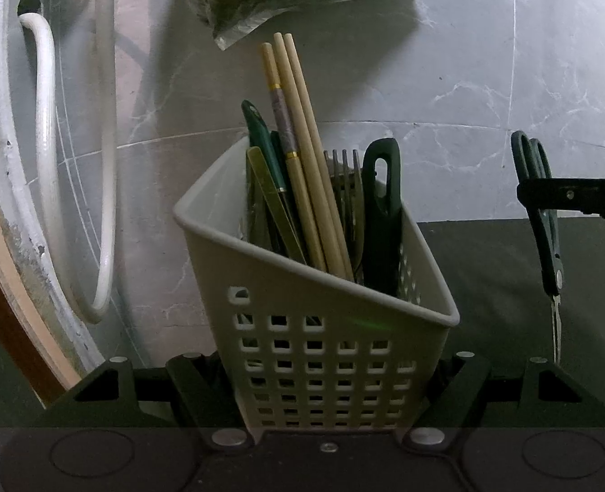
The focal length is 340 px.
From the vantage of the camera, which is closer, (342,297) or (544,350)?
(342,297)

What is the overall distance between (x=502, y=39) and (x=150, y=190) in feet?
1.65

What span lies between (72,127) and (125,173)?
0.10m

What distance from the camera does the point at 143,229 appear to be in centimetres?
43.1

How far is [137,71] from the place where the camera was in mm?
328

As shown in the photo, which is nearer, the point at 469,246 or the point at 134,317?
the point at 469,246

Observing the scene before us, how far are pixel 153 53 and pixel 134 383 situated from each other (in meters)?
0.38

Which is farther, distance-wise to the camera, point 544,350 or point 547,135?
point 547,135

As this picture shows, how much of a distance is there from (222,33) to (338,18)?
0.15 meters

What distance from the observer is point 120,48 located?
310 mm

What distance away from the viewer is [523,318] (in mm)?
269

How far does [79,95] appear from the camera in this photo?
12.99 inches

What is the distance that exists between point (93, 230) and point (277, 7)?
1.268 feet

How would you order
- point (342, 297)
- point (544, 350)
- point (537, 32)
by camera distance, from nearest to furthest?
point (342, 297) → point (544, 350) → point (537, 32)

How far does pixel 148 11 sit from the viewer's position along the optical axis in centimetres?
29.1

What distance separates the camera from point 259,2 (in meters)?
0.21

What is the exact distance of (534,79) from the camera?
34.6cm

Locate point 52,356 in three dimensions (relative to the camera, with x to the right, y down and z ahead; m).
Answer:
(-0.350, 0.147, 0.353)

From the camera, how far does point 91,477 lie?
4.1 centimetres

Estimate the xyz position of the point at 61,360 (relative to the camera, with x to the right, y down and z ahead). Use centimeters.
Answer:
(-34.0, 15.4, 36.0)

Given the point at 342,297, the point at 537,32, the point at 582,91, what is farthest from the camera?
the point at 582,91

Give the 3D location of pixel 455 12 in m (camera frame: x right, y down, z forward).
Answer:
(0.180, -0.289, 0.308)

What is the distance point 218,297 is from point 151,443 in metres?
0.04
